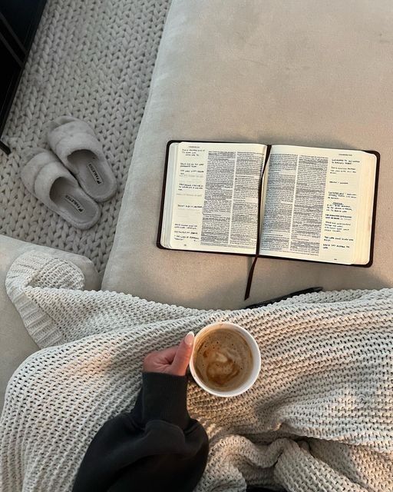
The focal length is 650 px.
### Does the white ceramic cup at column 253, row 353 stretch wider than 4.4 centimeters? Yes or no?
yes

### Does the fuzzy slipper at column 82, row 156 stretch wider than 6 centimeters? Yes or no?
yes

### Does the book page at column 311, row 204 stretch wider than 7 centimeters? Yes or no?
yes

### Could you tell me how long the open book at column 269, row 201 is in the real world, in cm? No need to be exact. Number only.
33

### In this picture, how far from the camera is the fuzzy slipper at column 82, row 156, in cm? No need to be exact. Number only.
133

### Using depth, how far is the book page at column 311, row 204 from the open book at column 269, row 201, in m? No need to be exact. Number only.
0.06

